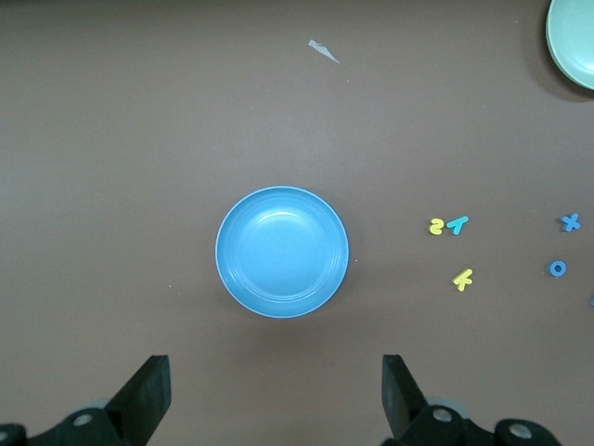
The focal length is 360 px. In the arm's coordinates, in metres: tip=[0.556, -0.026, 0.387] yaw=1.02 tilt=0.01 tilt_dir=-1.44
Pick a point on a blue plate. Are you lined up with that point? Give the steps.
Blue plate: at (281, 255)
Spot straight below the gripper: (295, 244)
Error right in the picture ≈ -0.021 m
Error up in the picture ≈ -0.017 m
Picture right, in the arm's axes = (cos(yaw), sin(yaw)) = (cos(1.02), sin(1.02)) = (0.523, 0.852)
Picture up, in the arm's axes = (-sin(yaw), cos(yaw)) = (-0.852, 0.523)
Move = error right × picture right + error up × picture up = -0.021 × (0.523, 0.852) + (-0.017) × (-0.852, 0.523) = (0.004, -0.027) m
Goal = tip + move = (0.556, -0.026) + (0.004, -0.027) = (0.560, -0.053) m
Length of the move = √(0.004² + (-0.027)²) = 0.027 m
Lined up (within 0.02 m)? 0.027 ≥ 0.02, so no
